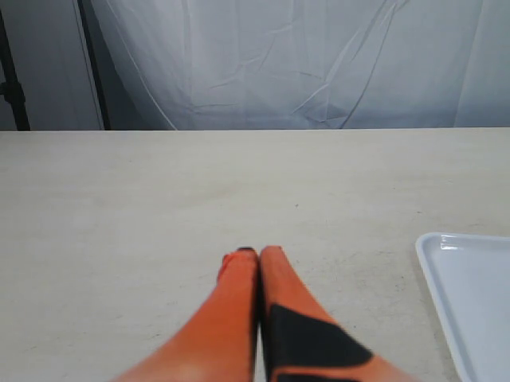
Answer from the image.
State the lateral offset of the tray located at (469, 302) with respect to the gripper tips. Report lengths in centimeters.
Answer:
19.9 cm to the right, roughly.
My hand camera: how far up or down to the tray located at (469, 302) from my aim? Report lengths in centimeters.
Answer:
Move 17.0 cm down.
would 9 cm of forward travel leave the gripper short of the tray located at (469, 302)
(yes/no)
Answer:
Yes.
